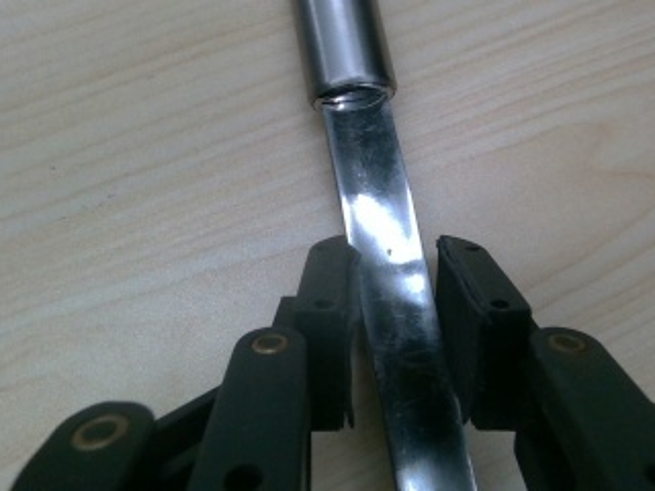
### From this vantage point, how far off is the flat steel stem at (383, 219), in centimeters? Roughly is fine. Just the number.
9

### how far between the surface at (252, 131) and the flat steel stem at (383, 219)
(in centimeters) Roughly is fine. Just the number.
5

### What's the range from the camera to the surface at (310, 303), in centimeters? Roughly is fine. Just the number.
7

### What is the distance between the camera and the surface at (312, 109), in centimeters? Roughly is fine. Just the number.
12

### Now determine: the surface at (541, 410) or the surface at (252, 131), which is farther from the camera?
surface at (252, 131)

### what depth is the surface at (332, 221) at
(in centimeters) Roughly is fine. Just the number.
12

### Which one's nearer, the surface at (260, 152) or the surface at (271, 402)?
surface at (271, 402)

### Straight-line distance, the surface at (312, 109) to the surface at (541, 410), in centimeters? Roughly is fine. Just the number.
9

